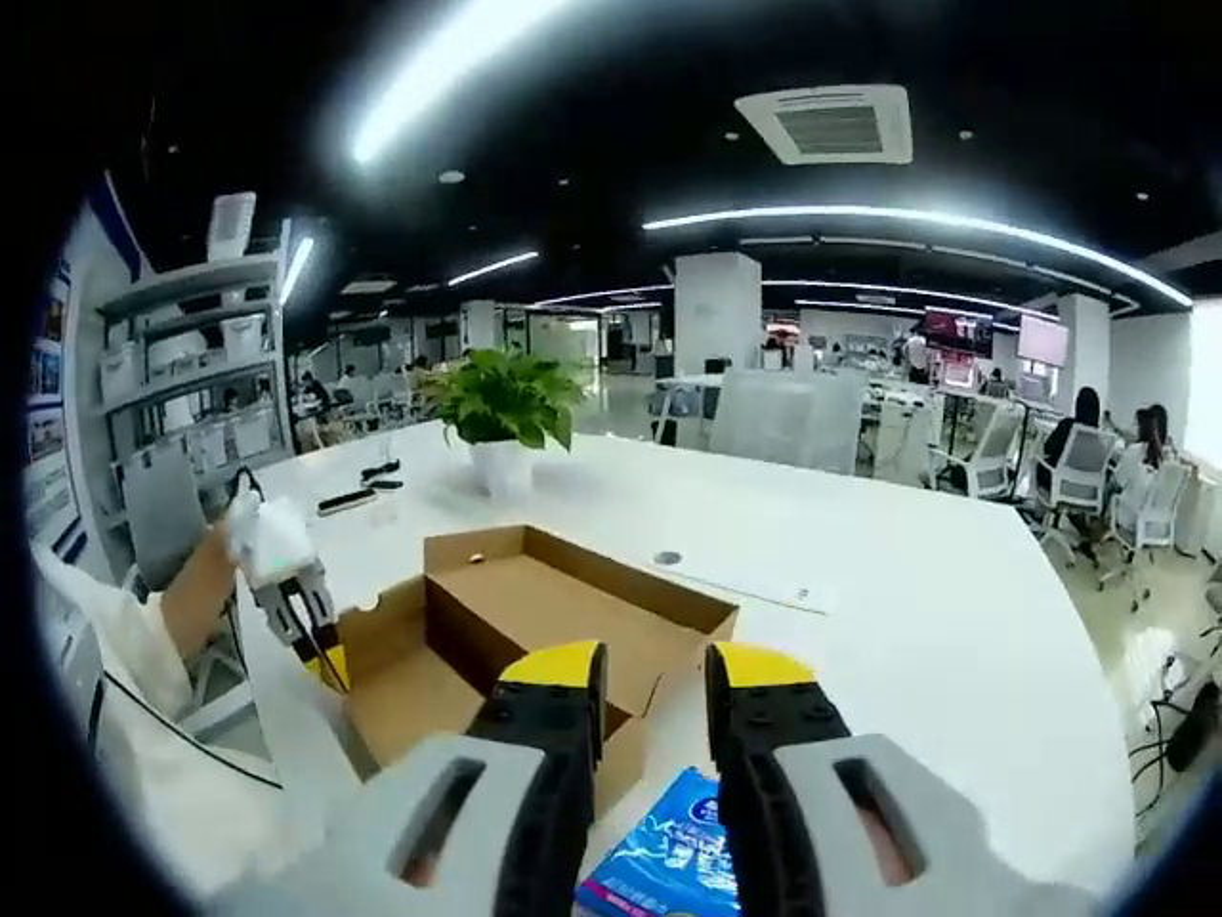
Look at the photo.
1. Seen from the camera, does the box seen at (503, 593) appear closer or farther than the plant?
closer
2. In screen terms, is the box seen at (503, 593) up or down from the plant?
down
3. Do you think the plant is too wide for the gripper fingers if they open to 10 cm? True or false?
true
